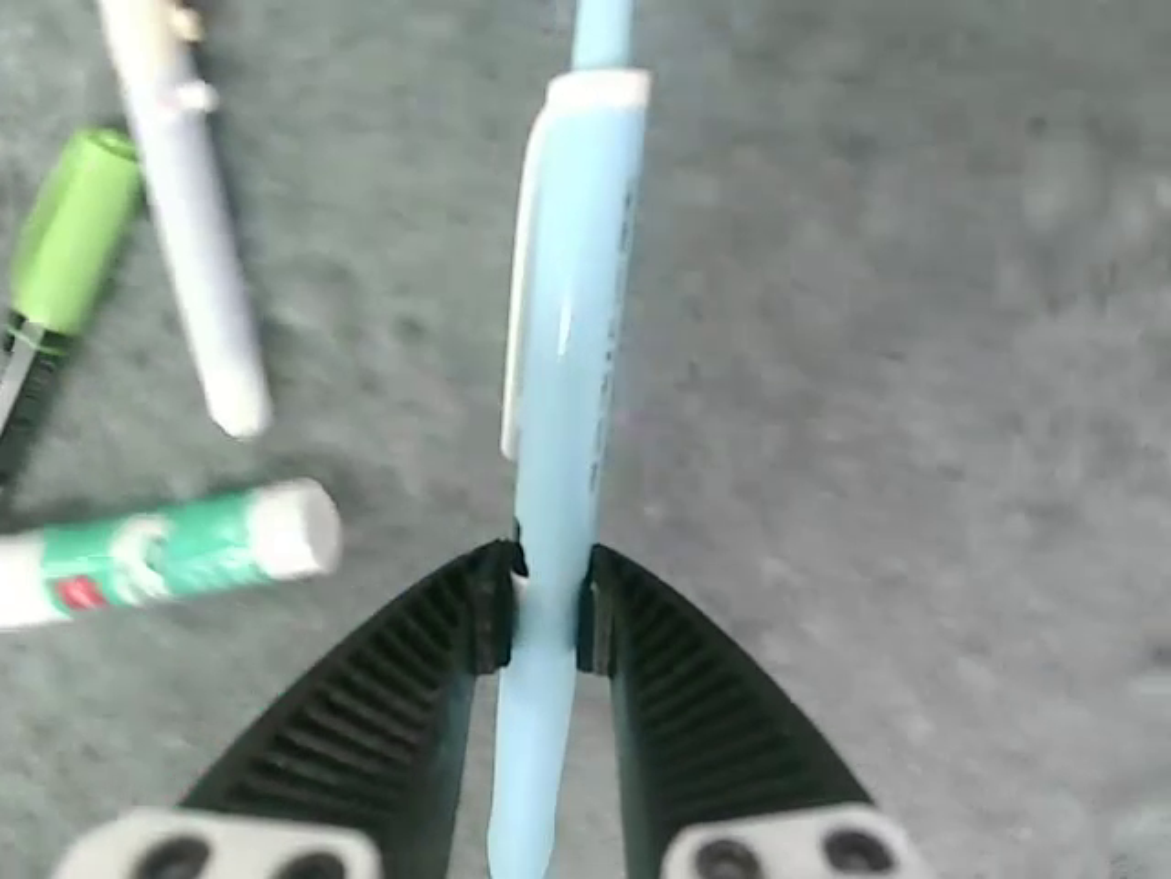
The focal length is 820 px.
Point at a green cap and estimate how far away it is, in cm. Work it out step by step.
Location: (92, 196)
Edge pixels: (34, 321), (119, 132)
Size in the image = √((119 − 34)² + (321 − 132)²) = 207 px
True size ≈ 4.1 cm
Distance from the camera = focal length × true size / size in the image = 820 × 4.1 / 207 = 16.2 cm
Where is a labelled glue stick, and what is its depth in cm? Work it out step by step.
Location: (275, 531)
Edge pixels: (159, 509), (175, 599)
Size in the image = √((175 − 159)² + (599 − 509)²) = 91 px
True size ≈ 2.0 cm
Distance from the camera = focal length × true size / size in the image = 820 × 2.0 / 91 = 18.0 cm
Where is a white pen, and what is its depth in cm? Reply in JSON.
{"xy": [169, 101], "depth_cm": 15.0}
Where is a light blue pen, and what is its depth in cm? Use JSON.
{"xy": [582, 160], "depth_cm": 10.3}
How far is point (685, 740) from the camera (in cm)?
9.2
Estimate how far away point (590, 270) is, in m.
0.109
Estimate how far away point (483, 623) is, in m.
0.116
